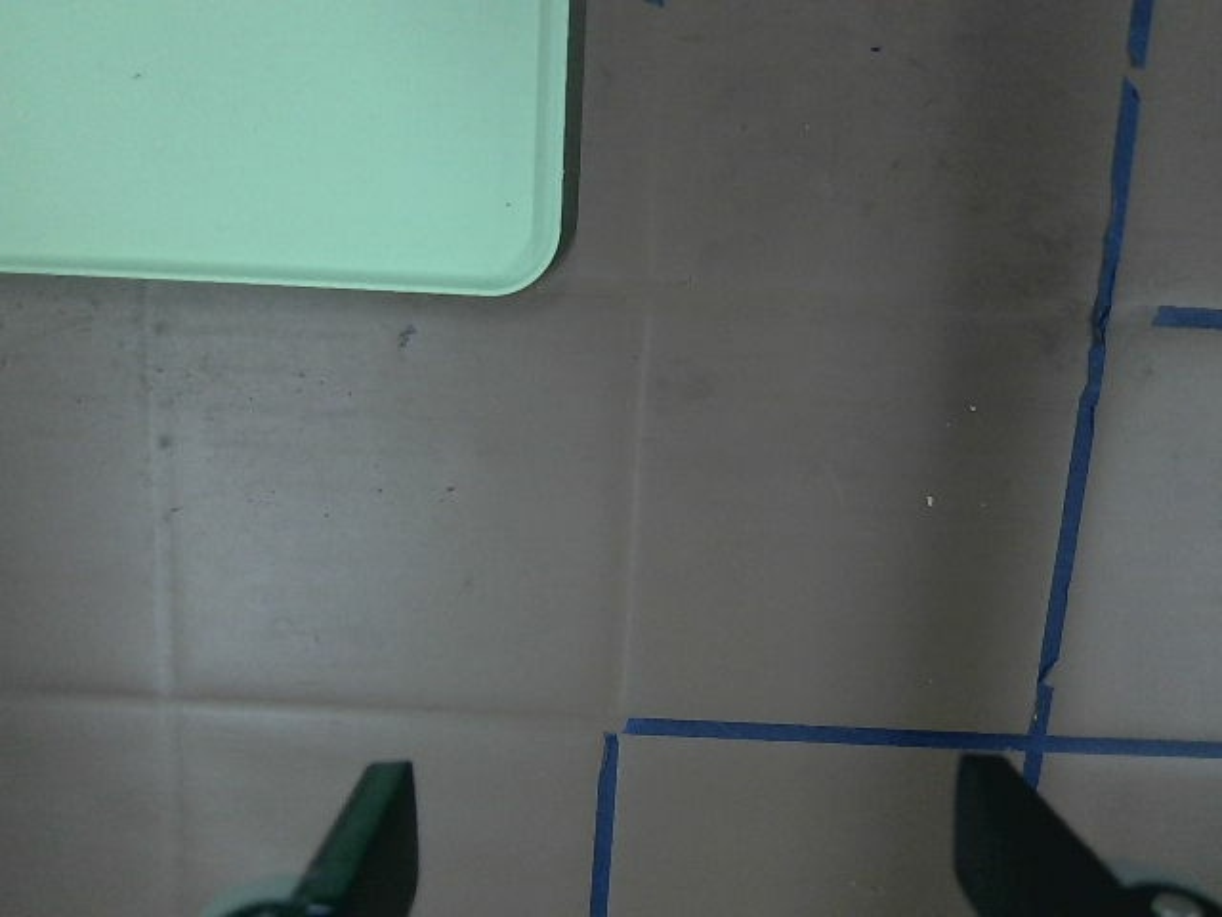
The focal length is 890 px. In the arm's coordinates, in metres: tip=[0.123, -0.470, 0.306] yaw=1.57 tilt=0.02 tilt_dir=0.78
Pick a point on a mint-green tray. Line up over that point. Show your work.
Mint-green tray: at (371, 144)
Going straight down, the gripper lands at: (635, 503)
Gap right in the image ≈ -0.125 m
Gap up in the image ≈ 0.182 m
Image right, in the arm's axes = (cos(yaw), sin(yaw)) = (cos(1.57), sin(1.57)) = (0.001, 1.000)
Image up, in the arm's axes = (-sin(yaw), cos(yaw)) = (-1.000, 0.001)
Move = gap right * image right + gap up * image up = -0.125 * (0.001, 1.000) + 0.182 * (-1.000, 0.001) = (-0.182, -0.125) m
Target = tip + move = (0.123, -0.470) + (-0.182, -0.125) = (-0.059, -0.595) m
Distance to move = sqrt((-0.182)^2 + (-0.125)^2) = 0.221 m
Lined up before moving (within 0.02 m)? 0.221 >= 0.02, so no
